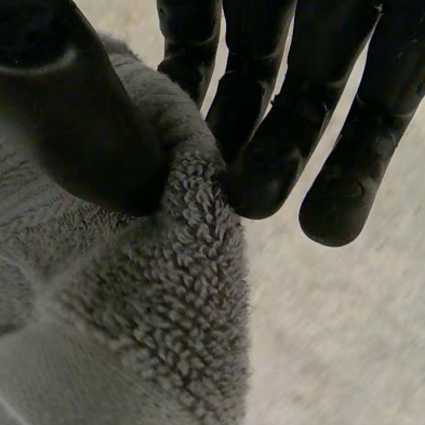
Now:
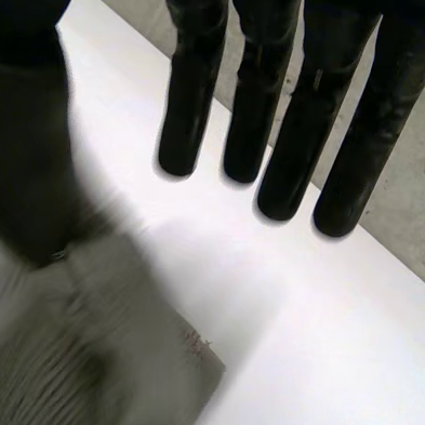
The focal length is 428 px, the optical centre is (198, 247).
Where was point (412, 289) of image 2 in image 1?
out of view
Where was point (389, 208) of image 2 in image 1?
out of view
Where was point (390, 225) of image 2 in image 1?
out of view
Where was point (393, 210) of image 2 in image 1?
out of view
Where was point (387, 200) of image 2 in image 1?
[270, 419]
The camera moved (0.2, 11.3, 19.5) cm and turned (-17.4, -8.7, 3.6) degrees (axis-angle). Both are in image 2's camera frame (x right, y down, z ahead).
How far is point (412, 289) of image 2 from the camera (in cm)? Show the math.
In image 1: out of view, so can't triangulate
Estimated depth ≈ 50.2 cm
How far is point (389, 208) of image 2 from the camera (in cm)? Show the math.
In image 1: out of view, so can't triangulate
Estimated depth ≈ 52.8 cm
